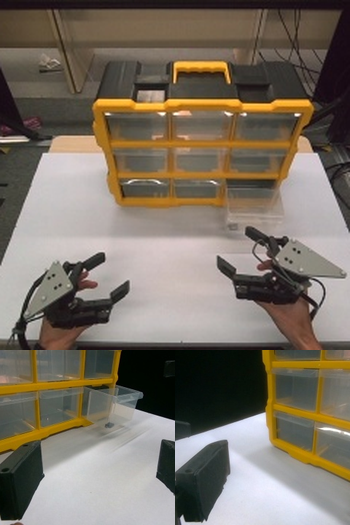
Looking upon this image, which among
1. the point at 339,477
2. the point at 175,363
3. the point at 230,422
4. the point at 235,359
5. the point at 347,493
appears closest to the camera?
the point at 347,493

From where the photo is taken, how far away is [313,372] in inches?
10.71

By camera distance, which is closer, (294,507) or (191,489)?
(191,489)

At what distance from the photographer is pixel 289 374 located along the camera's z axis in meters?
0.312

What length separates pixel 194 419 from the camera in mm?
547

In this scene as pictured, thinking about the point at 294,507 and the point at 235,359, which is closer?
the point at 294,507

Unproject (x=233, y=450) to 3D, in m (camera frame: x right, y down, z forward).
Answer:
(-0.077, 0.035, 0.440)

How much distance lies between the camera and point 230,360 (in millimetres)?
561

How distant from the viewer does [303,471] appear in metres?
0.337

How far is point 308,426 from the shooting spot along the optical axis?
1.036 ft

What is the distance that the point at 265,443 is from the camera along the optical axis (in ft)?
1.519

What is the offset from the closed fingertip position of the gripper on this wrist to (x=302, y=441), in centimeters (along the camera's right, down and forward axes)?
(7.5, 0.3, 25.5)

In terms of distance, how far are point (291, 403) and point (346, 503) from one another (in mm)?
225

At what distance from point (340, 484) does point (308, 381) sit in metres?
0.208

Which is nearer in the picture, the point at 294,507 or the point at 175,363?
the point at 294,507

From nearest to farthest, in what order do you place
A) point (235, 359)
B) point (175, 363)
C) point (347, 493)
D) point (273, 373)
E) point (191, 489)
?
1. point (191, 489)
2. point (347, 493)
3. point (273, 373)
4. point (175, 363)
5. point (235, 359)

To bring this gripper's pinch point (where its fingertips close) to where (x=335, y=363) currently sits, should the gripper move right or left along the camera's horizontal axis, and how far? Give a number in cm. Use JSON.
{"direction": "right", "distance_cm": 9.9}

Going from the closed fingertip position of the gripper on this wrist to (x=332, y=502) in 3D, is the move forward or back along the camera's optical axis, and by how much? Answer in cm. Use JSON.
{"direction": "forward", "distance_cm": 14.7}

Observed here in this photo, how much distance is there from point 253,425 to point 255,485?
31.0 centimetres

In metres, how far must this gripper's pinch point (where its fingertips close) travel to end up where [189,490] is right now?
0.068

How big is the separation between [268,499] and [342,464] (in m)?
0.158

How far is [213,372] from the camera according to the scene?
53.9 cm

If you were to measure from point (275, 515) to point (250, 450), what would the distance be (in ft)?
0.686

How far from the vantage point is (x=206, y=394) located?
54.5cm

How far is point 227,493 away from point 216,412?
360 millimetres

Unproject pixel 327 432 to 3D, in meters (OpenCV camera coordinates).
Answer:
(0.121, -0.009, 0.284)

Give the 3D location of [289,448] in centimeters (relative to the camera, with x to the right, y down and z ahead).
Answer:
(6.7, 2.6, 38.4)
